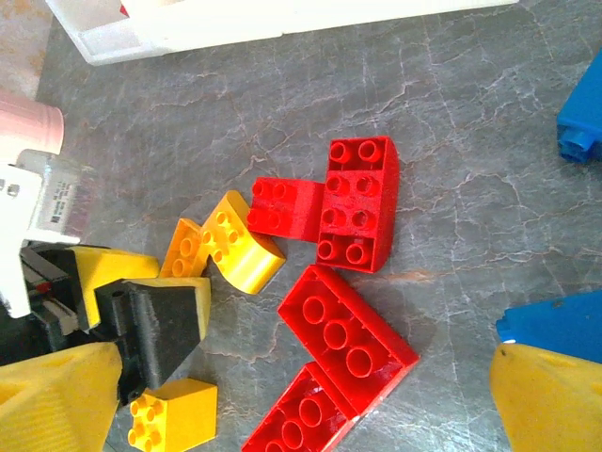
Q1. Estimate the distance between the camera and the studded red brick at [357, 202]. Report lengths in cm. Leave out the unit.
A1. 17.5

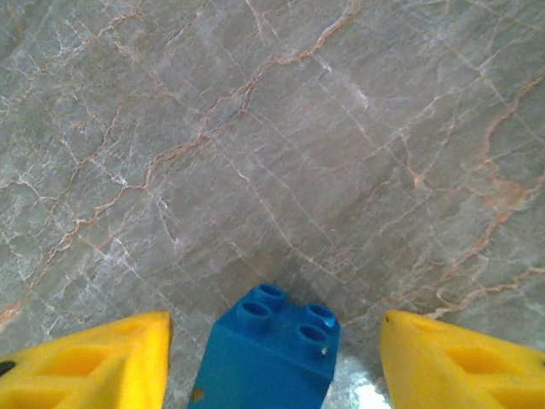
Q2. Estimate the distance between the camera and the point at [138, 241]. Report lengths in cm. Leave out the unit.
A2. 12.5

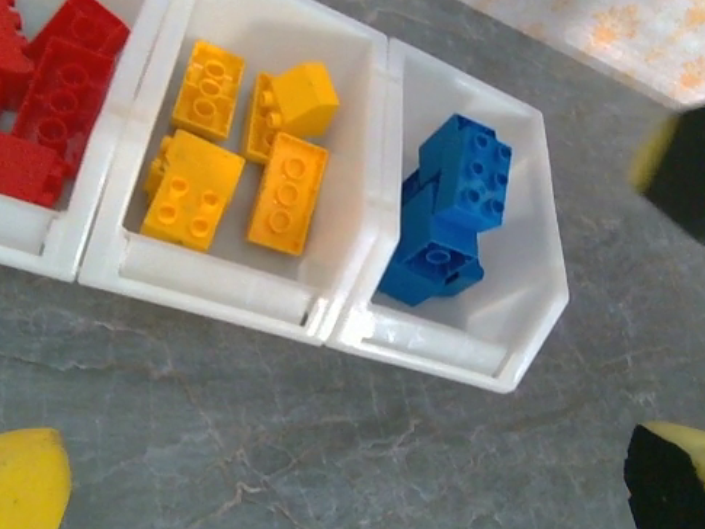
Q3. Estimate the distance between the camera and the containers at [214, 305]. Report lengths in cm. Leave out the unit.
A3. 26.5

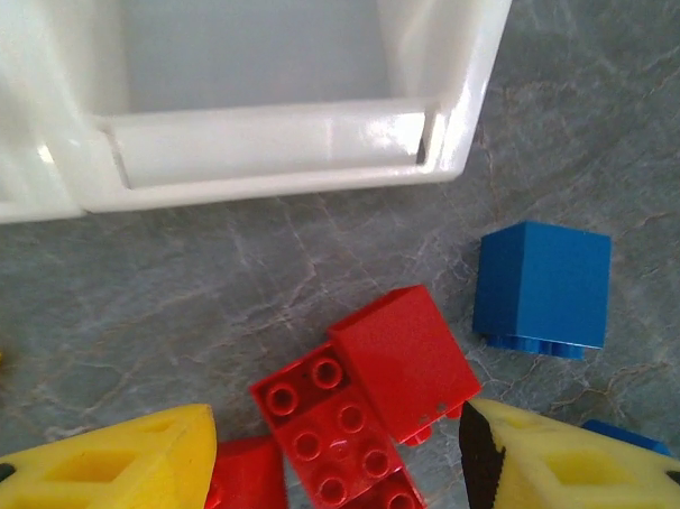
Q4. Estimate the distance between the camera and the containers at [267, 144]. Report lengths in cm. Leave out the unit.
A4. 12.8

